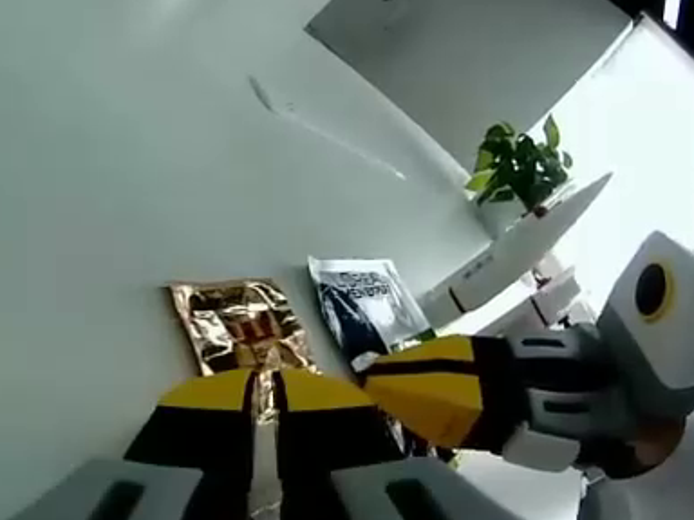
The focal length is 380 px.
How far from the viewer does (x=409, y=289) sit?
31.3 cm

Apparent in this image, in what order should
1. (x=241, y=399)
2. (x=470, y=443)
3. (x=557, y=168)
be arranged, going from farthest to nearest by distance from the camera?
1. (x=557, y=168)
2. (x=470, y=443)
3. (x=241, y=399)

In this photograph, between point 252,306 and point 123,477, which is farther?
point 252,306

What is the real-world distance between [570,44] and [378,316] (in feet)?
9.548

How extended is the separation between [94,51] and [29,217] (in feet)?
0.470

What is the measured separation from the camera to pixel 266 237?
205 millimetres

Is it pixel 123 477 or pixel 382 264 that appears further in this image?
pixel 382 264

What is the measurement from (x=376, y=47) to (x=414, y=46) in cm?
35.4

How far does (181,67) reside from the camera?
0.243 m

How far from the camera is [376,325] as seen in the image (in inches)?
9.08

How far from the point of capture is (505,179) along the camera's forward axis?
3.174 feet

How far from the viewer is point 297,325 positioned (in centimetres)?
17.9

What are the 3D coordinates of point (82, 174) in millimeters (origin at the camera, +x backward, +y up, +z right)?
(-125, 32, -107)

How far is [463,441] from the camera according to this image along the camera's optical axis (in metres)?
0.143

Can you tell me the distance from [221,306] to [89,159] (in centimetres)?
8.6

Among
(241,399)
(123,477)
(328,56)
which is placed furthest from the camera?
(328,56)

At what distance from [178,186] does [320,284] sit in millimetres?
93

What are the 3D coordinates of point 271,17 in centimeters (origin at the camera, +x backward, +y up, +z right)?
(-68.3, 51.4, -14.1)

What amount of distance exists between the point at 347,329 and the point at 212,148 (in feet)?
0.435

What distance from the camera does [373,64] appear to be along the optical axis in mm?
2906

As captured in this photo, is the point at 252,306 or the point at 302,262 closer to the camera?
the point at 252,306

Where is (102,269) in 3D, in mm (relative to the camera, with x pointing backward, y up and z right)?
(-114, -6, -84)

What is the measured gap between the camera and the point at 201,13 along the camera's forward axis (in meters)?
0.361
